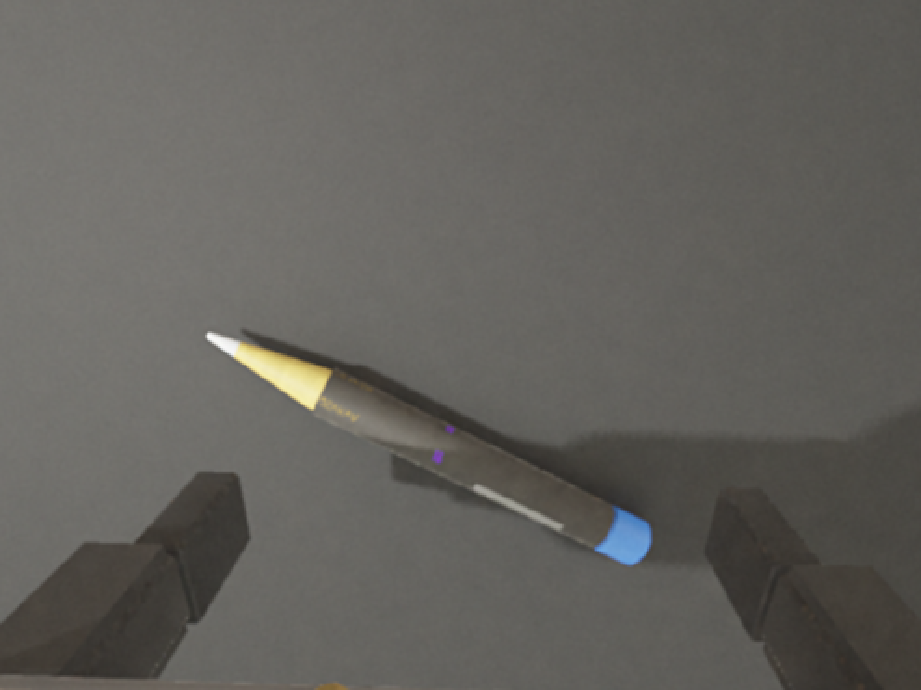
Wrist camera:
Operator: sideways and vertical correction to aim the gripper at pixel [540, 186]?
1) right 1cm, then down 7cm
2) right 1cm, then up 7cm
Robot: 2
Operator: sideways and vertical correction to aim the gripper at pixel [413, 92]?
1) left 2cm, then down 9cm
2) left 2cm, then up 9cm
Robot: 2
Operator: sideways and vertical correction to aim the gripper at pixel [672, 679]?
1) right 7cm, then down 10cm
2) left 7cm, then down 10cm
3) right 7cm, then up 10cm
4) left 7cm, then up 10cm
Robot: 1
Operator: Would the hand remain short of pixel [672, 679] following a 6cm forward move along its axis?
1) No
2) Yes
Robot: 1
